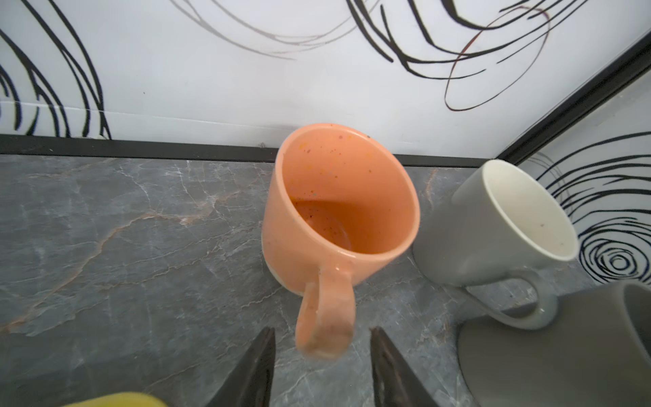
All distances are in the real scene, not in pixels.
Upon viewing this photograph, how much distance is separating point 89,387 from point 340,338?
0.14 metres

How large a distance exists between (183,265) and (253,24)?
18.5 cm

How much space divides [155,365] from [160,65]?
208 millimetres

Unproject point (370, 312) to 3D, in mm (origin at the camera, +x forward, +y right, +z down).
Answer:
(193, 40, 84)

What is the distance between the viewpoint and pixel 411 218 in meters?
0.13

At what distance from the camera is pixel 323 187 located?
0.604ft

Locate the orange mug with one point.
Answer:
(338, 211)

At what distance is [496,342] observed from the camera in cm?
17.3

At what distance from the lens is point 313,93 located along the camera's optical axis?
9.65 inches

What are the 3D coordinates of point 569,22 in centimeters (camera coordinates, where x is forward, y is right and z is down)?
(25.6, 27.7, -19.4)

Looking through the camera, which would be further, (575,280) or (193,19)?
(575,280)

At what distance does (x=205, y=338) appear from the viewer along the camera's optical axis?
148 millimetres

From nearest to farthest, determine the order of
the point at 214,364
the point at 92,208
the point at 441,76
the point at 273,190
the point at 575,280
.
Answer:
the point at 273,190 → the point at 214,364 → the point at 92,208 → the point at 441,76 → the point at 575,280

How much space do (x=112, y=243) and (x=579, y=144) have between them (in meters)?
0.62

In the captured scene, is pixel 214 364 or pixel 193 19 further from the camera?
pixel 193 19

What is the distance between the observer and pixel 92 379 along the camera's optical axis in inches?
4.81

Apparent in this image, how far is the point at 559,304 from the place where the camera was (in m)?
0.15

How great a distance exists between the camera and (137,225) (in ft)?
0.55
